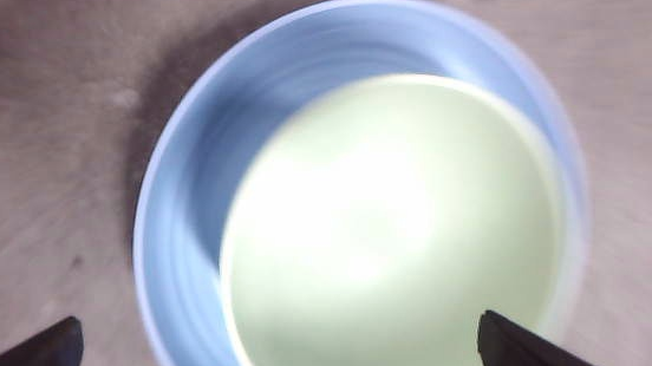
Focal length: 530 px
Query: What left/right and up/down correction puts the blue plate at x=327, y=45 dead ahead of the jaws?
Result: right by 18 mm; up by 53 mm
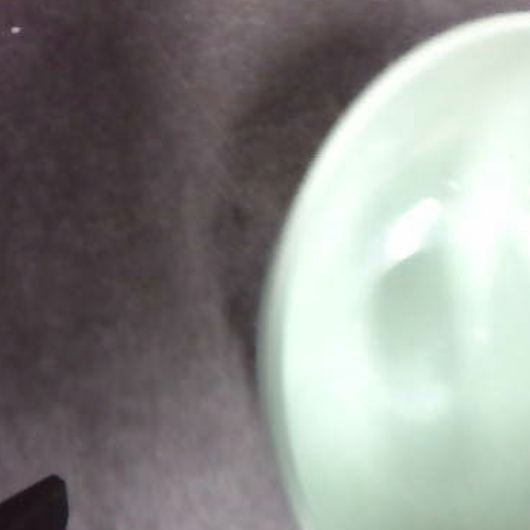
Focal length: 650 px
Query: What left/right and up/down correction puts the green bowl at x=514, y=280 dead ahead of the jaws?
Result: right by 58 mm; up by 20 mm
